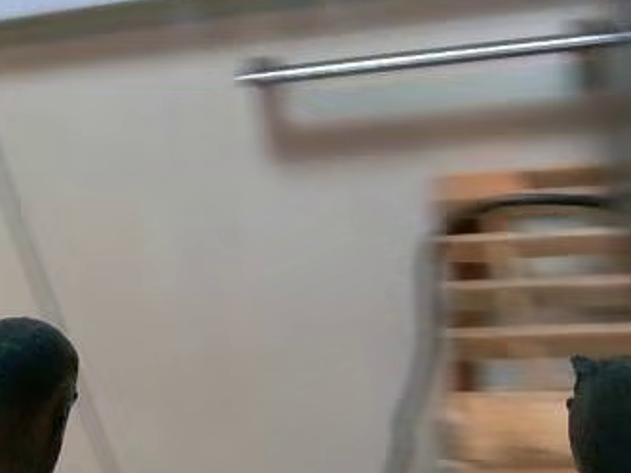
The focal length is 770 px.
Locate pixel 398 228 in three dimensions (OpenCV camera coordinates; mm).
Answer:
(51, -4, 494)

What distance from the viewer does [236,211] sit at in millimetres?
513

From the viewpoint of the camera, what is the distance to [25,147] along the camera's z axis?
51.4 cm

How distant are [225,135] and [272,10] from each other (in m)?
0.084

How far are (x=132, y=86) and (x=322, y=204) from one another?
0.140 metres

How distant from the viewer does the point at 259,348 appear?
56.5 centimetres

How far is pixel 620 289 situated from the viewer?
457 millimetres

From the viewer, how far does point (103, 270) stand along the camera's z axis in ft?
1.820

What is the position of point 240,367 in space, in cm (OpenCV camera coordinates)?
(-5.7, 10.0, 57.6)

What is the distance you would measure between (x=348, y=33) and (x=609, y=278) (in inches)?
8.15

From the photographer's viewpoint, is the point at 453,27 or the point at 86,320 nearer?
the point at 453,27

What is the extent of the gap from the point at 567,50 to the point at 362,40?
11.0 cm

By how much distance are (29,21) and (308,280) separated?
24.1 cm

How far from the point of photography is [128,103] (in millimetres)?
490

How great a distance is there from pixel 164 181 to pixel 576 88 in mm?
257

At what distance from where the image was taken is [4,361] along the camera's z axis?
0.272ft

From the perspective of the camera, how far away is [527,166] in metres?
0.459

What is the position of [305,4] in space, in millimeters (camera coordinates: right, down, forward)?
(-7, -128, 441)

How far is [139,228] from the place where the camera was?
53.3 centimetres

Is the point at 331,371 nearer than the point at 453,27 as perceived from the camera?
No
